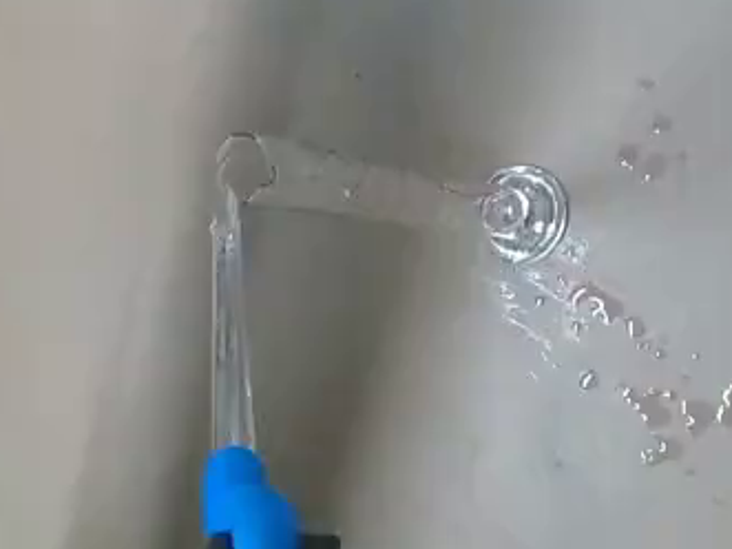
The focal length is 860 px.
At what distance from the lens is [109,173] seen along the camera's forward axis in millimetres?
798

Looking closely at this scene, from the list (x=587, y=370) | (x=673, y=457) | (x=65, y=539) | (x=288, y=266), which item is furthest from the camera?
(x=65, y=539)

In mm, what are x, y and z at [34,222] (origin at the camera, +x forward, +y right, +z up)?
(879, -347, 54)

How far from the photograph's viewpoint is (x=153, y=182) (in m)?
0.758

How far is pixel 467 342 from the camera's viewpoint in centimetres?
55.5

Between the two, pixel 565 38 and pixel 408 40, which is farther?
pixel 408 40

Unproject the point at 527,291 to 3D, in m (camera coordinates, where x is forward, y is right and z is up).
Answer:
(0.530, 0.098, -0.010)

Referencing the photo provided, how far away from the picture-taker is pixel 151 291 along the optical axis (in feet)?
2.482

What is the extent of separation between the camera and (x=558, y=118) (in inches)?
20.47

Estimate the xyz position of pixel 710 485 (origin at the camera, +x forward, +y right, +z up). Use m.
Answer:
(0.461, 0.183, -0.112)

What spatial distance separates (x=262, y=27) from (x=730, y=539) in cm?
48.6

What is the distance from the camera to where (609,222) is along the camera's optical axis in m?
0.499

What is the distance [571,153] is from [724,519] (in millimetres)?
219

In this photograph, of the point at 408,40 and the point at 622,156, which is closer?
the point at 622,156

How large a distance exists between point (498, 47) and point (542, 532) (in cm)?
30.1

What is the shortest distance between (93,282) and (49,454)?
0.622ft

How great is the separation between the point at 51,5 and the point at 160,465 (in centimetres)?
48.4

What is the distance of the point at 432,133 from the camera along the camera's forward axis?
0.576 m

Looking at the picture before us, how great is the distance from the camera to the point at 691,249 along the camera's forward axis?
1.544 ft

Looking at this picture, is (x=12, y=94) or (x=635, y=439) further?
(x=12, y=94)

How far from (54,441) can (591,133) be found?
0.613 metres

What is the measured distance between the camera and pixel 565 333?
1.687 feet

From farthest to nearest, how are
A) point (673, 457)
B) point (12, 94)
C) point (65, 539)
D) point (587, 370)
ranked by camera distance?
1. point (12, 94)
2. point (65, 539)
3. point (587, 370)
4. point (673, 457)
